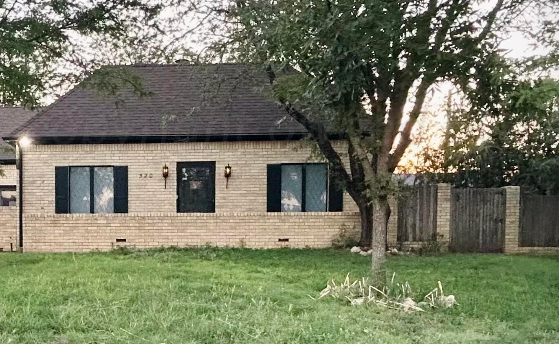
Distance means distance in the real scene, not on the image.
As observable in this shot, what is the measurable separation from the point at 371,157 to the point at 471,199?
4702mm

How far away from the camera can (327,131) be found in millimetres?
11033

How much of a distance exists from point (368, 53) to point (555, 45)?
1984 mm

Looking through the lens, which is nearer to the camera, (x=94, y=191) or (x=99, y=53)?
(x=99, y=53)

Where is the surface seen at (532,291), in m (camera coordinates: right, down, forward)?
(2.92, 1.37, 7.21)

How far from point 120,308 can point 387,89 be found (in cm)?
358

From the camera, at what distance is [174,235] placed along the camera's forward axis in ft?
39.2

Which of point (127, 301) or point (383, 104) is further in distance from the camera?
point (383, 104)

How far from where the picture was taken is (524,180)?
53.8 ft

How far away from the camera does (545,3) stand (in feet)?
23.0

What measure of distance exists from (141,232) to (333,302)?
680 centimetres

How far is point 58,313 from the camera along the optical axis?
16.1 ft

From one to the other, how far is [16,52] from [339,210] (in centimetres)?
745

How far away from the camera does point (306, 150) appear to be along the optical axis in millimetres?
11961

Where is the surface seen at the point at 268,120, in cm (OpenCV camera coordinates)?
(-24, -108, 1218)

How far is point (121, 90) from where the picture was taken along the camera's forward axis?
37.6 feet

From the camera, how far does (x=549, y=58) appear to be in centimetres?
568

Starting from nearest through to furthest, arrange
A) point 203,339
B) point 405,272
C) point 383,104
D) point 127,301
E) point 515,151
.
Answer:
point 203,339, point 127,301, point 383,104, point 405,272, point 515,151

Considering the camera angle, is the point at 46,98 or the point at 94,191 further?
the point at 94,191

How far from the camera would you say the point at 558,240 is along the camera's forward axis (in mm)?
12088

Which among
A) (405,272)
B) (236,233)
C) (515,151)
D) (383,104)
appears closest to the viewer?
(383,104)

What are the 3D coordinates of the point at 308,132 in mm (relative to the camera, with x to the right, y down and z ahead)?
(537, -775, 11308)

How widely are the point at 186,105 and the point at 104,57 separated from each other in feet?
14.1
